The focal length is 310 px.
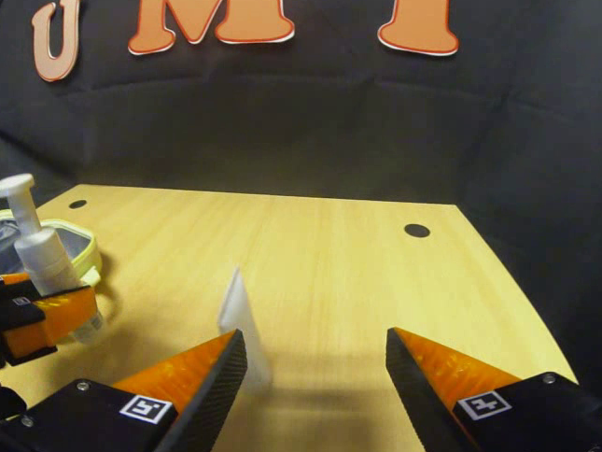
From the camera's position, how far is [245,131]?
0.58 meters

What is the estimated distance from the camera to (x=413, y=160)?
589 millimetres

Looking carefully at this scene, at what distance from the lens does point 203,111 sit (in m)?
0.55

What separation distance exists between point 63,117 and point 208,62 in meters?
0.48

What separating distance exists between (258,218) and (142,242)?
235mm

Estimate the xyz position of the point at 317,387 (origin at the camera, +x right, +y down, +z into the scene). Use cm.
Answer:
(1.6, 19.4, 27.4)

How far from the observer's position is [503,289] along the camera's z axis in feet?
1.26

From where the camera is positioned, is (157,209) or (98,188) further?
(98,188)

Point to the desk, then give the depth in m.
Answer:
(326, 270), 0.451 m

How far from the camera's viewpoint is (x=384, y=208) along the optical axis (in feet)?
2.07

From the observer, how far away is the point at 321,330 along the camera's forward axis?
349 millimetres

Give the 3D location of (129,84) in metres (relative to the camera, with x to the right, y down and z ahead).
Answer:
(-0.384, -0.343, 0.509)

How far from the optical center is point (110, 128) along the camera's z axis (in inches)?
23.16

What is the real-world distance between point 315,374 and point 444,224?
1.427 ft

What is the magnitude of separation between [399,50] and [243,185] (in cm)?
46.8

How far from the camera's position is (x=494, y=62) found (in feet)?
1.36

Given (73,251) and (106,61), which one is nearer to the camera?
(73,251)

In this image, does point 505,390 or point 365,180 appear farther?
point 365,180
